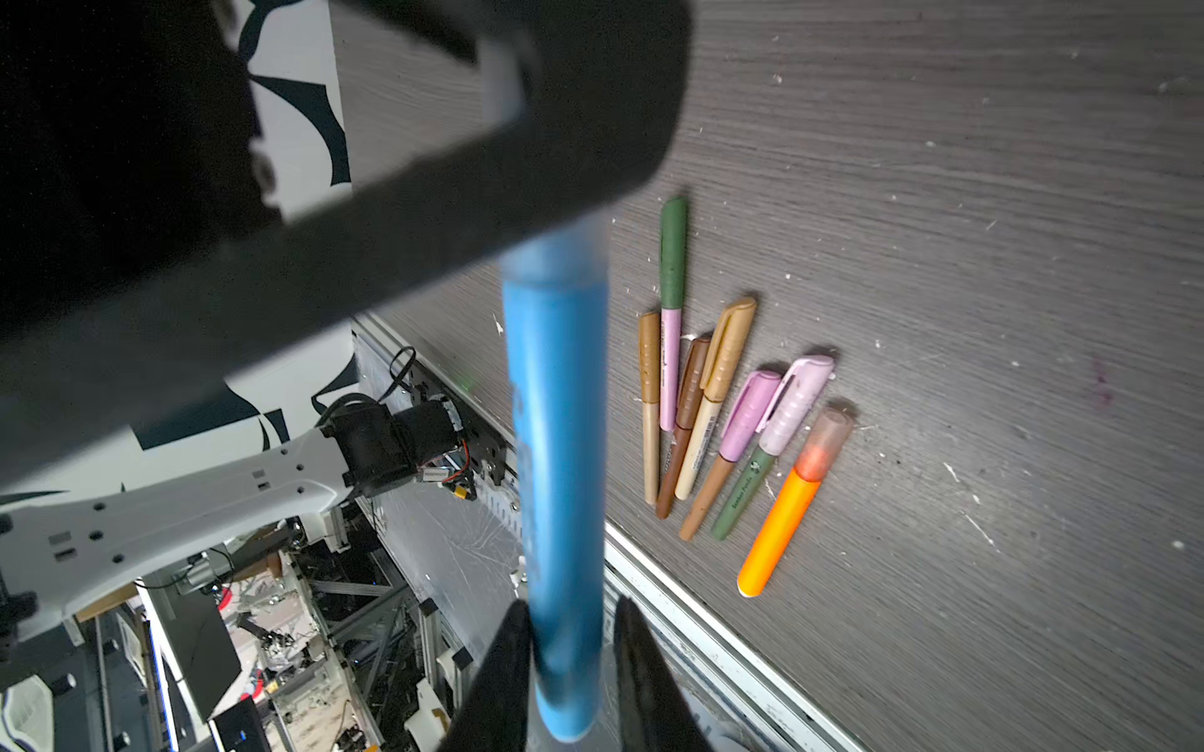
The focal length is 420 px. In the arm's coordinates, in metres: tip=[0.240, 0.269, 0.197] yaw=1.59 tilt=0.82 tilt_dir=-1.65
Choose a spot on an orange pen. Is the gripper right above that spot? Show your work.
Orange pen: pixel (834, 424)
Spot straight below the gripper: (837, 384)
Gap right in the image ≈ 0.005 m
Gap up in the image ≈ -0.016 m
Image right, in the arm's axes = (cos(yaw), sin(yaw)) = (cos(1.59), sin(1.59)) = (-0.019, 1.000)
Image up, in the arm's axes = (-sin(yaw), cos(yaw)) = (-1.000, -0.019)
Move = gap right × image right + gap up × image up = 0.005 × (-0.019, 1.000) + (-0.016) × (-1.000, -0.019) = (0.016, 0.005) m
Goal = tip + move = (0.240, 0.269) + (0.016, 0.005) = (0.256, 0.274) m
Length of the move = √(0.016² + 0.005²) = 0.017 m
Lined up (within 0.02 m)? 0.017 < 0.02, so yes
